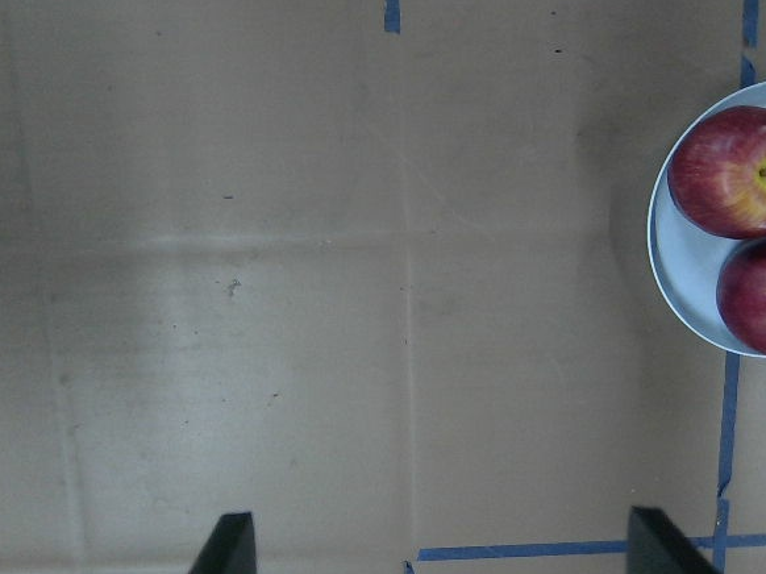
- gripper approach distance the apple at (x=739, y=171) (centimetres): 20.1
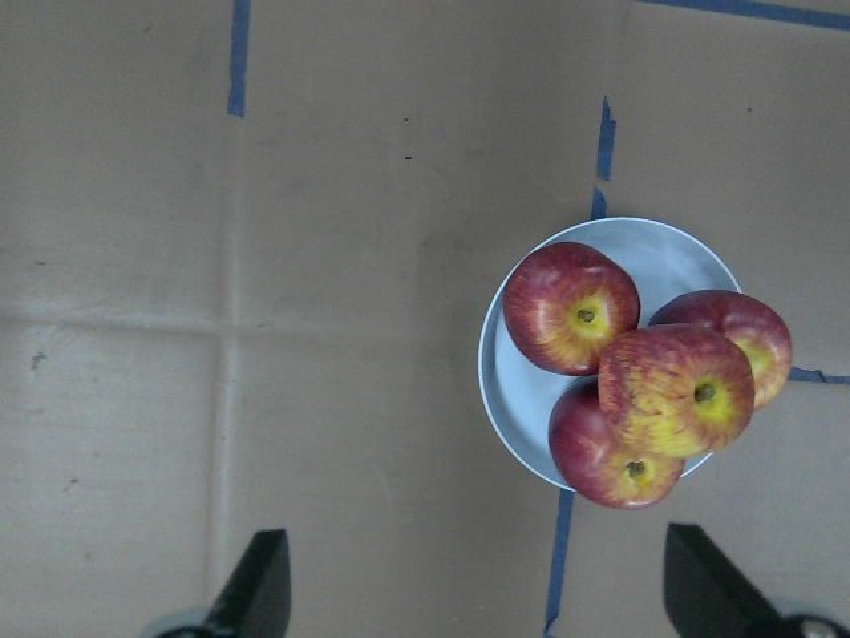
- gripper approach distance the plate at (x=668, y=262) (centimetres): 25.6
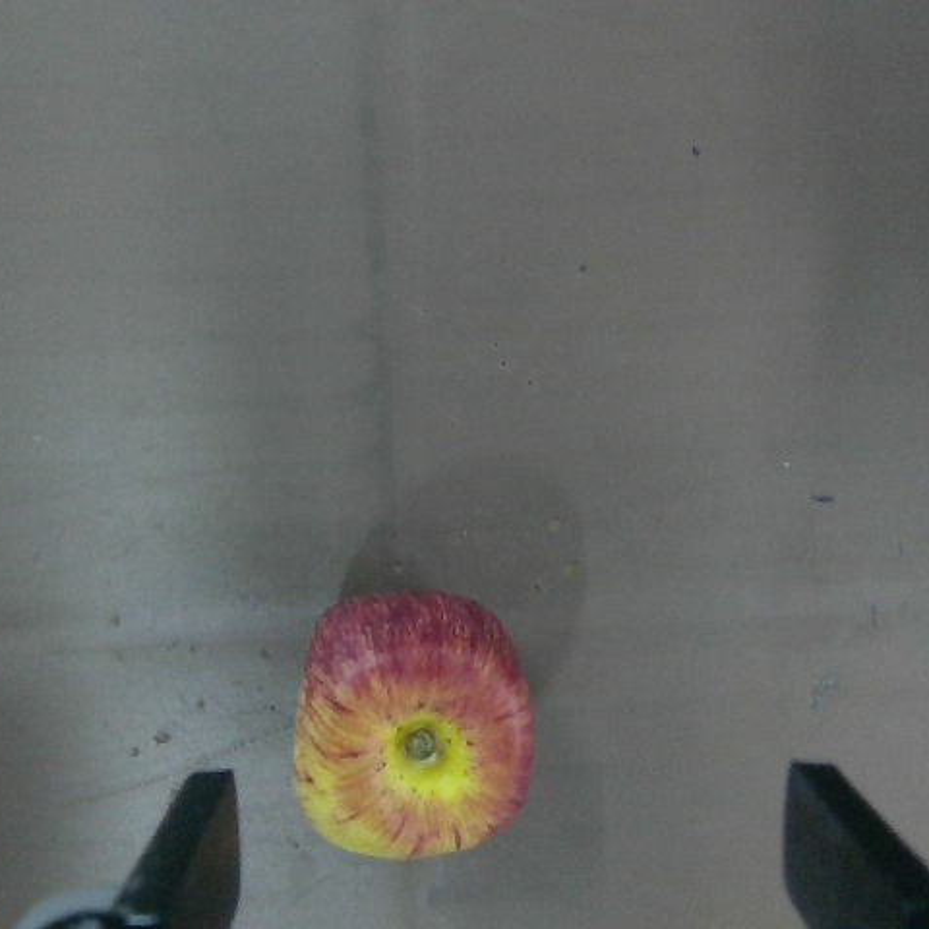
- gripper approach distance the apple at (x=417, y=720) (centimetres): 5.9
